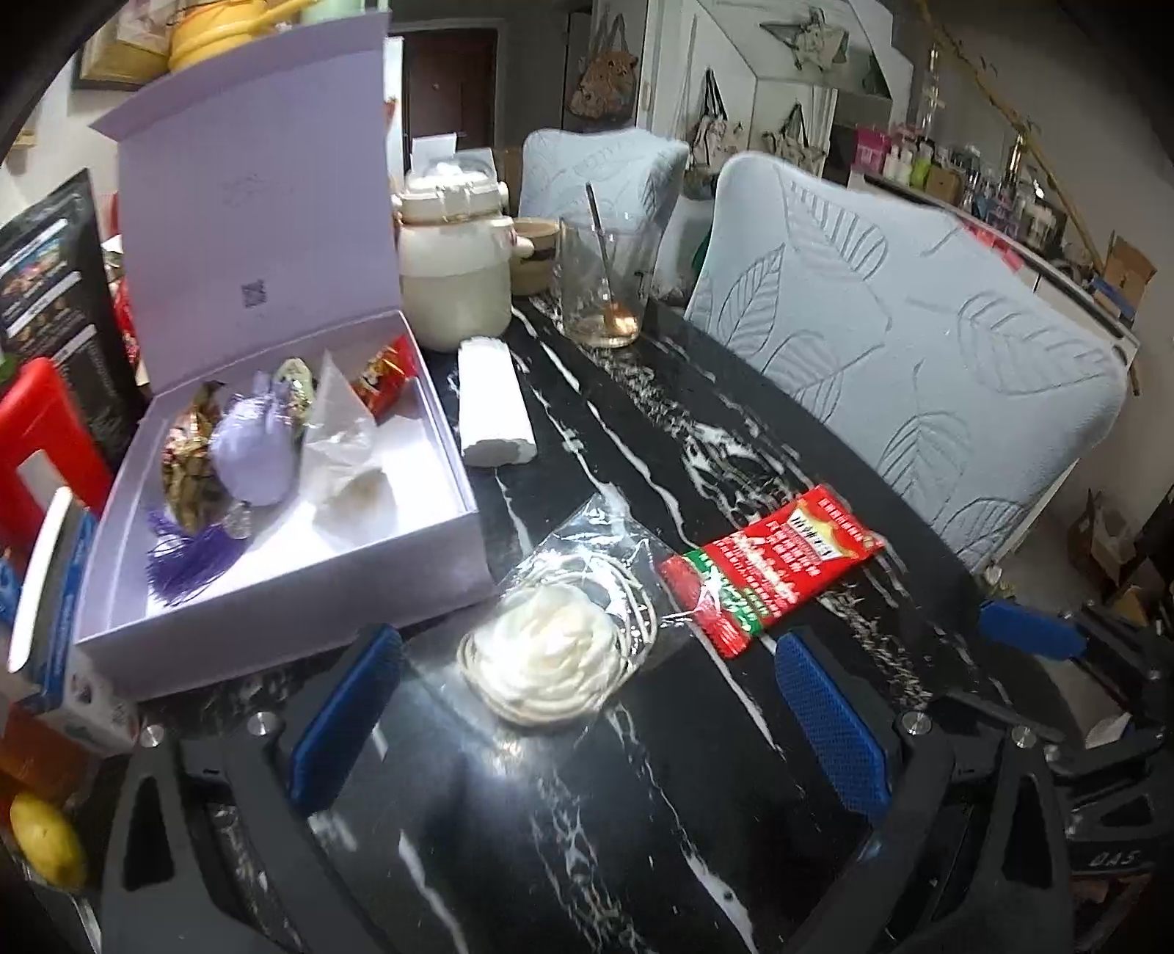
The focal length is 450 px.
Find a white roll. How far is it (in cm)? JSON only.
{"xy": [491, 404], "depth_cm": 27.7}
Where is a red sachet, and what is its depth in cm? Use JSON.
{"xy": [771, 565], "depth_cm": 21.6}
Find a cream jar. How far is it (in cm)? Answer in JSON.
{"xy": [456, 271], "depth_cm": 29.9}
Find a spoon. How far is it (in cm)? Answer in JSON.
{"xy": [608, 287], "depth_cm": 34.0}
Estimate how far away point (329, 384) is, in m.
0.19
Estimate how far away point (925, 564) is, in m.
0.23
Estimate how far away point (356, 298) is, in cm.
27.6
